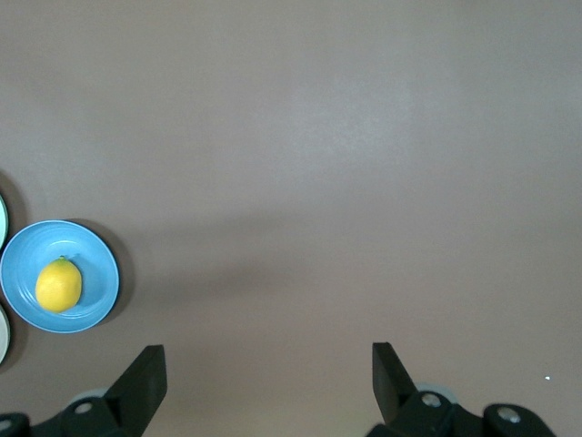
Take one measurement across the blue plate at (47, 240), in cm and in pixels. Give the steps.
Real size ≈ 19.6 cm
Endpoints: (59, 220), (59, 332)
Apparent size = 332 − 220 = 112 px
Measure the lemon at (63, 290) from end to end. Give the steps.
Real size ≈ 7.6 cm
Endpoints: (42, 269), (76, 304)
Apparent size = √((76 − 42)² + (304 − 269)²) = 49 px
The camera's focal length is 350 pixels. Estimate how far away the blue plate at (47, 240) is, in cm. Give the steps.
Distance from the camera = focal length × real size / apparent size = 350 × 19.6 / 112 = 61.3 cm
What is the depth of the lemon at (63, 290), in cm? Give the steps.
Distance from the camera = focal length × real size / apparent size = 350 × 7.6 / 49 = 54.3 cm
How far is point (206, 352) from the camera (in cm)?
63.6
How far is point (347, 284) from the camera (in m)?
0.62
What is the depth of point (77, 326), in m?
0.60
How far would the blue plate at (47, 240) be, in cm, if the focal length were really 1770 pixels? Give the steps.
Distance from the camera = focal length × real size / apparent size = 1770 × 19.6 / 112 = 309.8 cm
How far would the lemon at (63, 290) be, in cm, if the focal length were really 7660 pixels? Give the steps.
Distance from the camera = focal length × real size / apparent size = 7660 × 7.6 / 49 = 1188.1 cm
